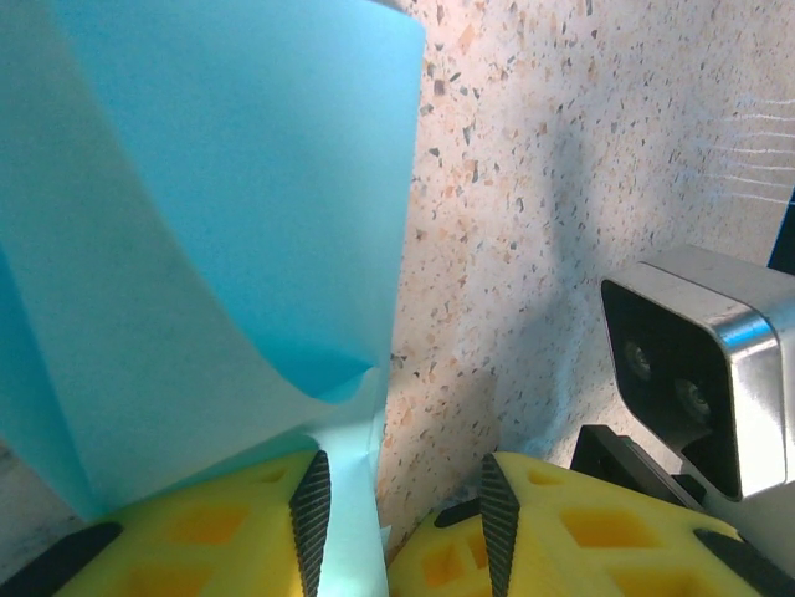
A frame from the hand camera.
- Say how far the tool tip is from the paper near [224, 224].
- approx. 5.7 cm
